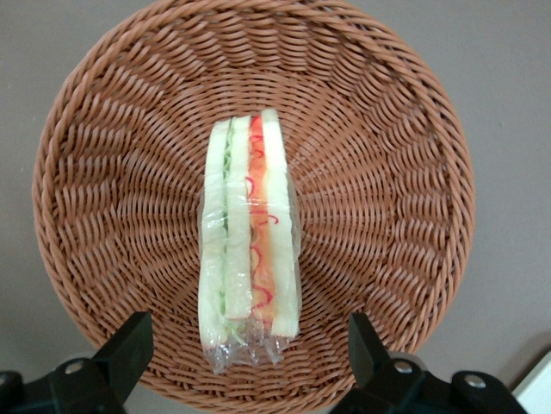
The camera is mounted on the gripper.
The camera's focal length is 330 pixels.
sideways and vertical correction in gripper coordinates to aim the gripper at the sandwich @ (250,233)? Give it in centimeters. To line the gripper up with the sandwich @ (250,233) in its own frame, it should move 0.2 centimeters to the left and 3.8 centimeters up.
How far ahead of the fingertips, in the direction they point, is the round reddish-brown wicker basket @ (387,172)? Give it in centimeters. That'd be 10.4 centimeters.
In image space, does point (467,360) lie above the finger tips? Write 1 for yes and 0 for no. 0.
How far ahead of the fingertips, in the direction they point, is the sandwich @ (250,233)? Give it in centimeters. That'd be 2.0 centimeters.
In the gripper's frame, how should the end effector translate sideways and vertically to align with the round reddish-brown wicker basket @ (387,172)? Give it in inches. Move the gripper 3.8 inches to the right and 2.6 inches up.
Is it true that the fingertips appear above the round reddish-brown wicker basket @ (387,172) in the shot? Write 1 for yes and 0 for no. 0.
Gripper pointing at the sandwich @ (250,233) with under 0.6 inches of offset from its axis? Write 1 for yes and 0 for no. 0
